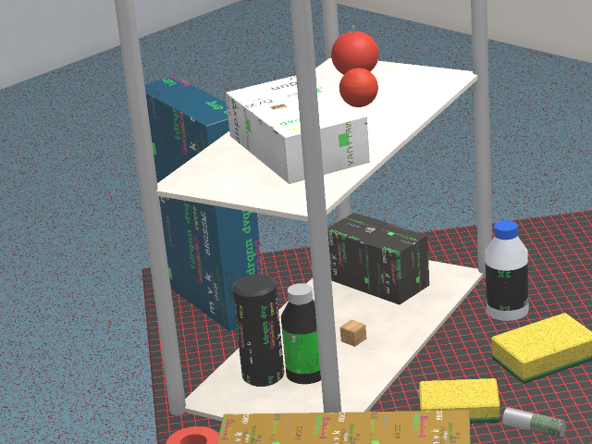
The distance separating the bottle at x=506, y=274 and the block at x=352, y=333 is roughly 21 cm.
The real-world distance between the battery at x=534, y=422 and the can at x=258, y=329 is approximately 35 cm.
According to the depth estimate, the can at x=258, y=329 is 183 cm from the camera.
